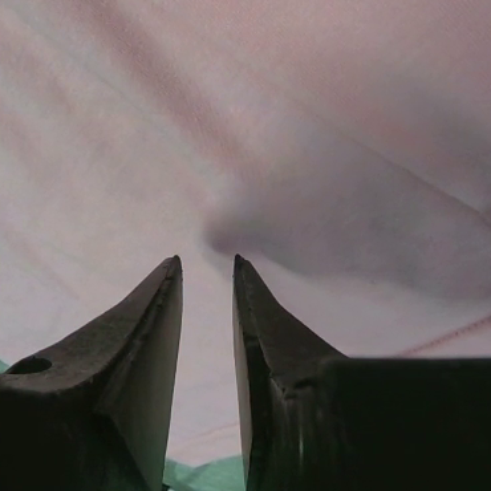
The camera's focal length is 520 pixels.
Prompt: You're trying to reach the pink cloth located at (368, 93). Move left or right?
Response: Right

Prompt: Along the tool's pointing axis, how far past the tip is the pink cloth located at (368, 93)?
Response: 0.4 in

